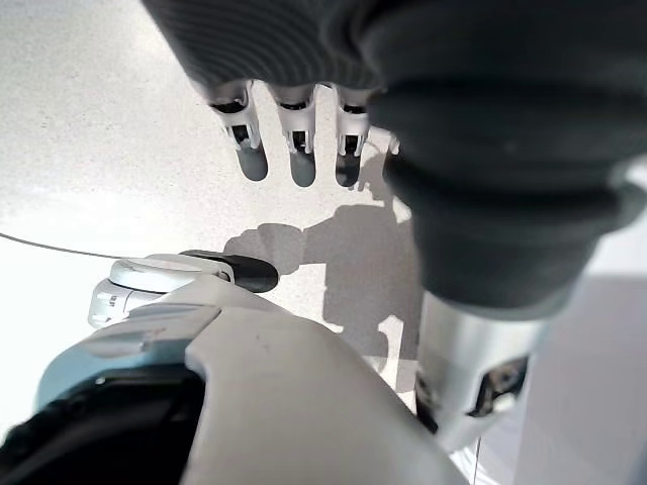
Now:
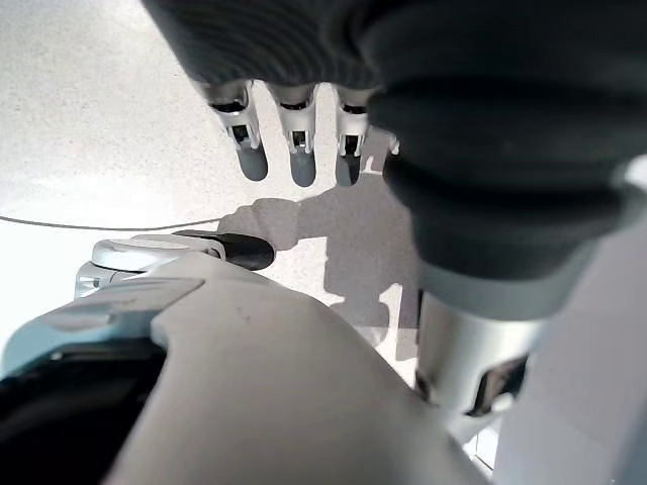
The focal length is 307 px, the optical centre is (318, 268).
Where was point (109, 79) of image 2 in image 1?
[134, 104]
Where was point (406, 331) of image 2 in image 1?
[405, 363]
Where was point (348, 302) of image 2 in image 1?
[348, 330]
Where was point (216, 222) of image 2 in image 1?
[223, 244]
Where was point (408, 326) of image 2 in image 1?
[407, 357]
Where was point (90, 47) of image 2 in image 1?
[119, 75]
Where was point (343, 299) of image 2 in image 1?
[343, 327]
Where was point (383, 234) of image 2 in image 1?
[385, 264]
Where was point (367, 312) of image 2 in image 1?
[366, 341]
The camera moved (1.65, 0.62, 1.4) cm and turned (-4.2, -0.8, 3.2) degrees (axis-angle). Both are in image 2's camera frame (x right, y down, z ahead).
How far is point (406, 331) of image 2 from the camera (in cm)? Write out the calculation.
In image 1: (405, 363)
Lens distortion: small
Corrected for the turn = (405, 363) rotated by (4.2, 0.8, -3.2) degrees = (412, 334)
Shift in x = 412 − 406 = 6 px, too small to triangulate
Estimated depth ≈ 79.2 cm
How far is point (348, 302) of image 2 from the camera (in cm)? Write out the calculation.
In image 1: (348, 330)
Lens distortion: small
Corrected for the turn = (348, 330) rotated by (4.2, 0.8, -3.2) degrees = (355, 305)
Shift in x = 355 − 348 = 7 px, too small to triangulate
Estimated depth ≈ 74.7 cm
